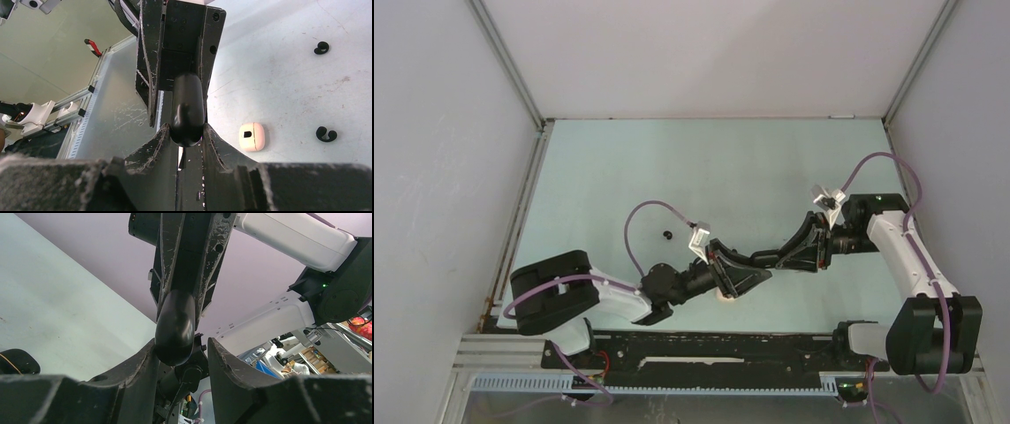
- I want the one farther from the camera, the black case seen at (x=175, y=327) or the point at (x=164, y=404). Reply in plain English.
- Between the black case seen at (x=175, y=327) and the point at (x=164, y=404), the more distant from the lens is the point at (x=164, y=404).
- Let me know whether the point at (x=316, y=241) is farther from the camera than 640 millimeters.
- no
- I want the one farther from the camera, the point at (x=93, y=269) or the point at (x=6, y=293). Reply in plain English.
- Of the point at (x=93, y=269) and the point at (x=6, y=293), the one sitting further away is the point at (x=93, y=269).
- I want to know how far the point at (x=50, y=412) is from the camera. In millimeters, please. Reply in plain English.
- From the viewpoint of this photo, the point at (x=50, y=412) is 35 millimeters away.
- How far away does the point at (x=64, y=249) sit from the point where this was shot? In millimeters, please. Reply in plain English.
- From where the picture was taken, the point at (x=64, y=249) is about 595 millimeters away.
